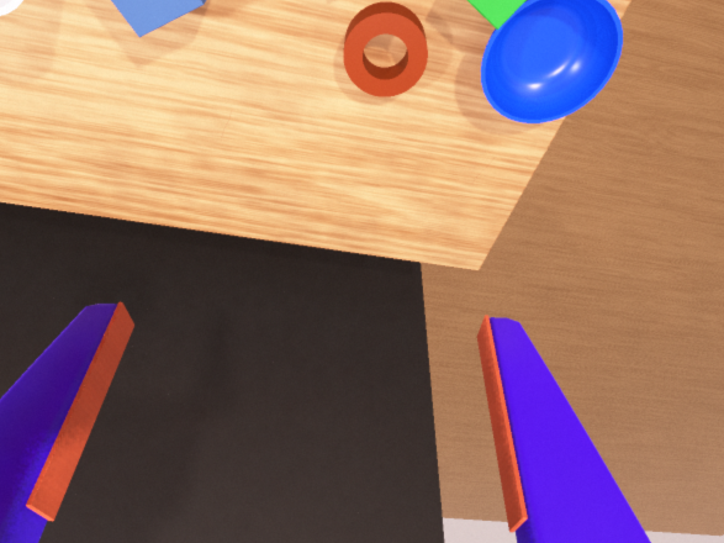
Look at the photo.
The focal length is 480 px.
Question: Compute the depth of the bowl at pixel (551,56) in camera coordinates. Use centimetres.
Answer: Roughly 34.4 cm

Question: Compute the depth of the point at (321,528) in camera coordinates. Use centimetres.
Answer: Roughly 53.3 cm

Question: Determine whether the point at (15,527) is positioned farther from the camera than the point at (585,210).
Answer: Nope

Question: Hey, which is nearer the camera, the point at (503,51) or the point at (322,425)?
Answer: The point at (503,51)

